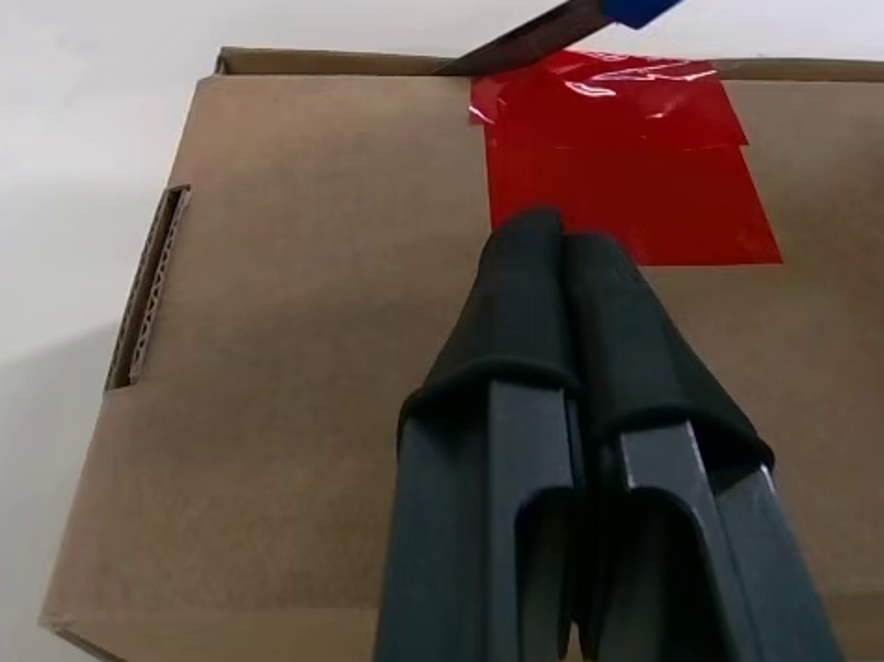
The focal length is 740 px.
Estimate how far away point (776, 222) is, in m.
0.130
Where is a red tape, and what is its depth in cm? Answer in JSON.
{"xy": [626, 158], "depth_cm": 13.7}
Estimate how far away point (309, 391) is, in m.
0.103
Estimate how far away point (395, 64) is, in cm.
14.9
